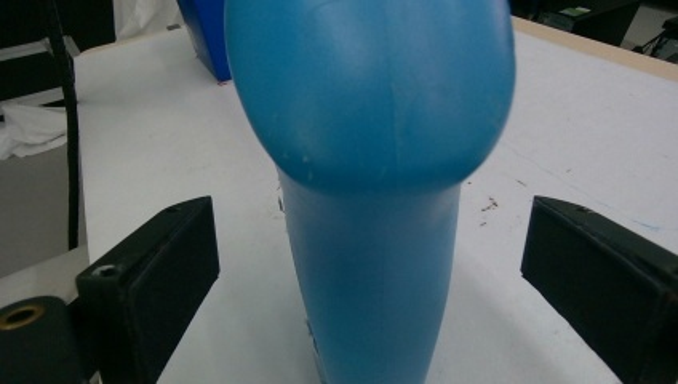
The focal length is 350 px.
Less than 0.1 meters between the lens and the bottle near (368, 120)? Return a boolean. true
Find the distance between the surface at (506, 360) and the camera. Estimated at 16.2 centimeters.
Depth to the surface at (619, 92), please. The camera is 32.2 centimeters from the surface at (619, 92).
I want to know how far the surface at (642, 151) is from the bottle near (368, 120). Around 31.2 centimeters, point to point.
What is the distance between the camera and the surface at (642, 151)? I'd say 26.1 centimeters.
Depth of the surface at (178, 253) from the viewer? Looks like 7.5 centimeters.
